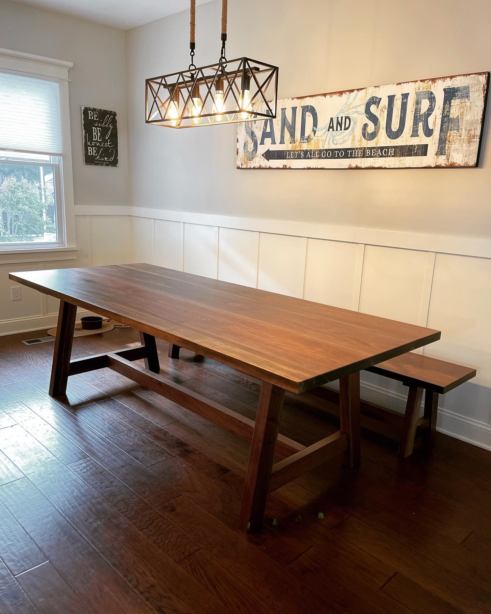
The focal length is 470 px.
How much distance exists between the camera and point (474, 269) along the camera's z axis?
2479 millimetres

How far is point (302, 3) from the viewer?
306cm

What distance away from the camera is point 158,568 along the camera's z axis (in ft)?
5.35

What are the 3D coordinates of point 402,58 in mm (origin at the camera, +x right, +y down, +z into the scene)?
(871, -1380, 2623)

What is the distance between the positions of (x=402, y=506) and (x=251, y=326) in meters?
1.02

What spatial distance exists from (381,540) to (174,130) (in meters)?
3.66

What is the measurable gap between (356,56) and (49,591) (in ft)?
9.94

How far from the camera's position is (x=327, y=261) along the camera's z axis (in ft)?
10.3

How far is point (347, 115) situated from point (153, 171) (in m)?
2.24

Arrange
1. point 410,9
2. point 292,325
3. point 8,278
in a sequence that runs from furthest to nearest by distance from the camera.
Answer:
point 8,278 → point 410,9 → point 292,325

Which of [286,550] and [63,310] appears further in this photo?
[63,310]

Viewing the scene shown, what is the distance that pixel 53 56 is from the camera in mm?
4078

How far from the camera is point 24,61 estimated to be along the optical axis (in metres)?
3.88

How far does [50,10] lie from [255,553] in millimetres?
4416

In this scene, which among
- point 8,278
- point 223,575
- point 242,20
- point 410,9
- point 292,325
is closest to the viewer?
point 223,575

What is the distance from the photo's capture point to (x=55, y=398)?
294 centimetres

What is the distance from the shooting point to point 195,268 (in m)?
4.22

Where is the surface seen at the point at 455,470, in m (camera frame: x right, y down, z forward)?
(1.04, 0.81, 2.35)

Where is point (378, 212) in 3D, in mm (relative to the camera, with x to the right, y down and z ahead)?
(802, -571, 2854)

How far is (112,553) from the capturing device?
169 cm

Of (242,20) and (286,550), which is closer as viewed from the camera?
(286,550)

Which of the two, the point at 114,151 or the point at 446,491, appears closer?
the point at 446,491

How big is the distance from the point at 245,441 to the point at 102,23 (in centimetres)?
398
